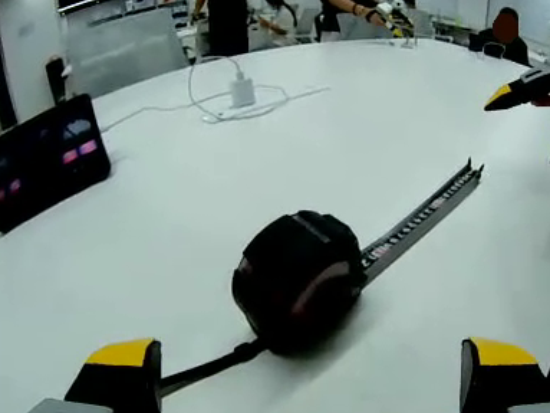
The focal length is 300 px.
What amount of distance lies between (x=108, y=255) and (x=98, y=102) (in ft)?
2.530

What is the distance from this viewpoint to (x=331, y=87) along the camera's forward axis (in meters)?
0.683

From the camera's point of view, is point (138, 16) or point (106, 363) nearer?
point (106, 363)

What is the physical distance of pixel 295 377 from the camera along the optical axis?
18.4cm

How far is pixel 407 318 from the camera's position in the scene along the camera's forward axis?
20.8cm

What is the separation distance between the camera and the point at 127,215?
347 millimetres

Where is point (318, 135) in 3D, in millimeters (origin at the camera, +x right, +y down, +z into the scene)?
(66, -110, 464)

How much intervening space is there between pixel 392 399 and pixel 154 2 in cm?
731.6

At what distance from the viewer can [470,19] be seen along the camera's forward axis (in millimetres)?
4238

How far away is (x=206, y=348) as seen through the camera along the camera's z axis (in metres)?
0.207

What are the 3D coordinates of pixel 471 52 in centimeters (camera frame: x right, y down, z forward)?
(110.1, -90.1, 132.0)

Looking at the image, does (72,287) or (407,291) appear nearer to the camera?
(407,291)

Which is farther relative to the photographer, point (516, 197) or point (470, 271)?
point (516, 197)

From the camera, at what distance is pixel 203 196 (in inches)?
14.23

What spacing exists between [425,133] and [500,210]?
0.216 metres

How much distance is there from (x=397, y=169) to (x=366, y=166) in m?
0.041

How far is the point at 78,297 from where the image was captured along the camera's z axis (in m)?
0.251

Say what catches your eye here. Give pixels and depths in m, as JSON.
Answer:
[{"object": "case", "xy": [297, 279], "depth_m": 0.158}]
